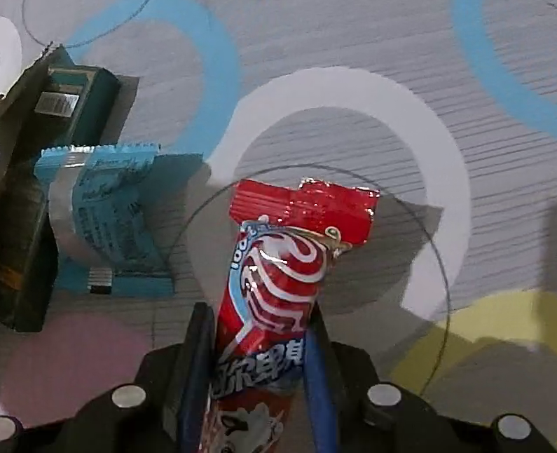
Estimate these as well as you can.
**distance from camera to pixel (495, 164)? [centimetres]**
14.7 centimetres

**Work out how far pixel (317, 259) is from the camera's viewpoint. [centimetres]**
11.0 centimetres

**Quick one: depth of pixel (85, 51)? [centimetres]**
18.8 centimetres

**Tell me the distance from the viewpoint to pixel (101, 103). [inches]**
6.7 inches

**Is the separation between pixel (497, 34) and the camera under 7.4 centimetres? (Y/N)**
N

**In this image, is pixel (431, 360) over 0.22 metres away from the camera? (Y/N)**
N

